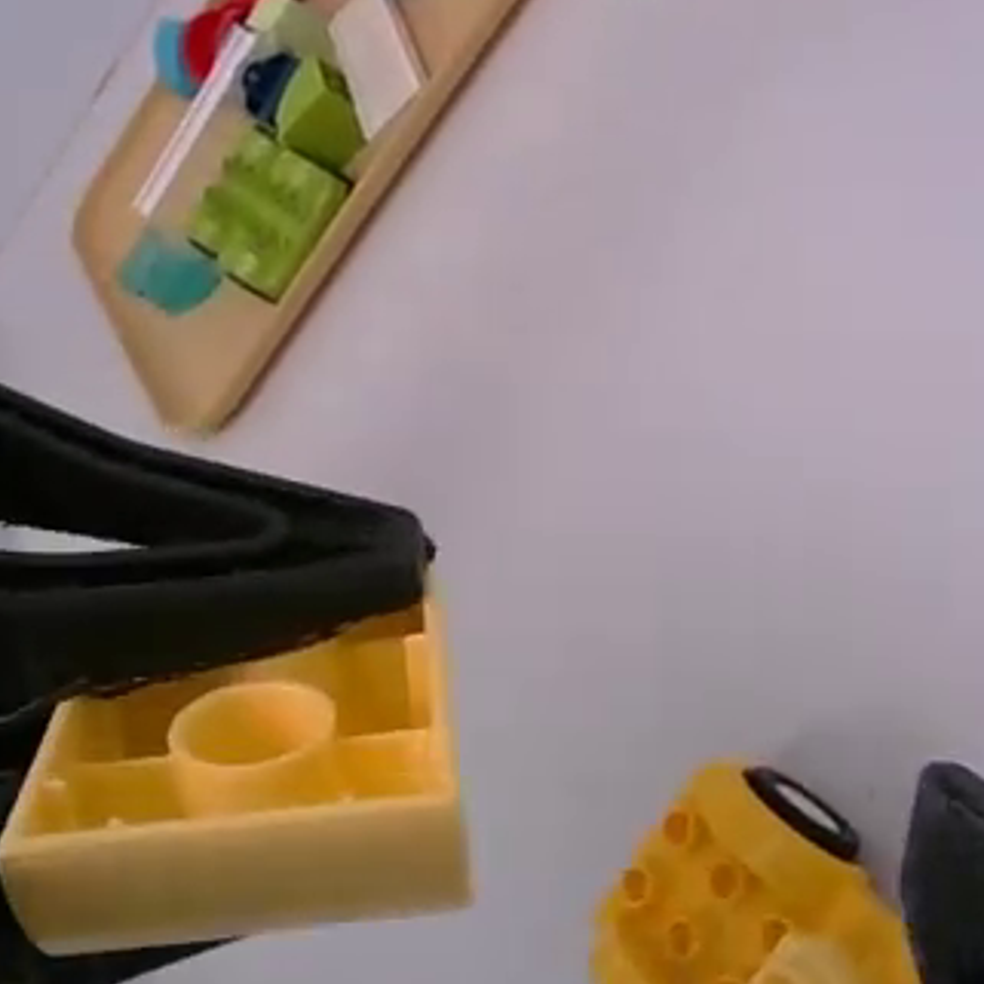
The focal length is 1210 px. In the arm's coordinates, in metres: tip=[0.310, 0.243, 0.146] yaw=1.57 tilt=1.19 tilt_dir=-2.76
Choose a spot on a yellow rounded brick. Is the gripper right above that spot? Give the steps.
Yellow rounded brick: at (246, 878)
Where the gripper would land: (472, 838)
Error right in the picture: about -0.005 m
Error up in the picture: about -0.005 m
Picture right, in the arm's axes = (cos(yaw), sin(yaw)) = (cos(1.57), sin(1.57)) = (0.001, 1.000)
Picture up, in the arm's axes = (-sin(yaw), cos(yaw)) = (-1.000, 0.001)
Move = error right * picture right + error up * picture up = -0.005 * (0.001, 1.000) + (-0.005) * (-1.000, 0.001) = (0.005, -0.005) m
Target = tip + move = (0.310, 0.243) + (0.005, -0.005) = (0.315, 0.238) m
Distance to move = sqrt(0.005^2 + (-0.005)^2) = 0.007 m
Lined up (within 0.02 m)? 0.007 < 0.02, so yes
